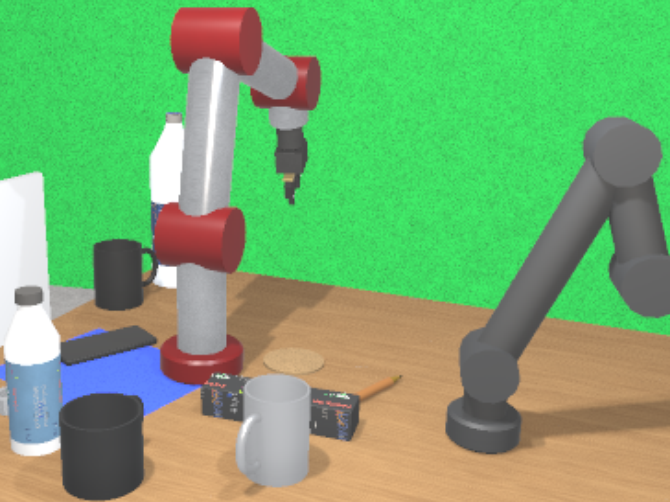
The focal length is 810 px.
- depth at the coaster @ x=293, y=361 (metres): 1.15
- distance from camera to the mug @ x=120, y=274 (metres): 1.31
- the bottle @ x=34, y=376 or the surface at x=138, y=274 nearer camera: bottle @ x=34, y=376
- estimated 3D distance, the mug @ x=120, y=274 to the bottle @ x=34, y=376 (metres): 0.46
